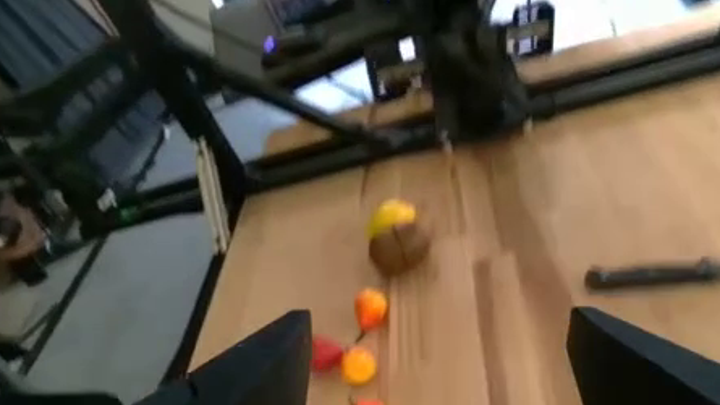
The spot at [437, 183] lies at roughly 65.5 cm from the camera.
The distance between the lens and the spot at [534, 281] is 48.9 cm.
Checking the spot at [81, 311] against the spot at [413, 172], the one with less depth is the spot at [413, 172].
The 3D distance between the spot at [534, 281] and the spot at [387, 177] comes to 27.3 cm.
The estimated depth of the spot at [387, 177] from the camera is 70.4 cm.
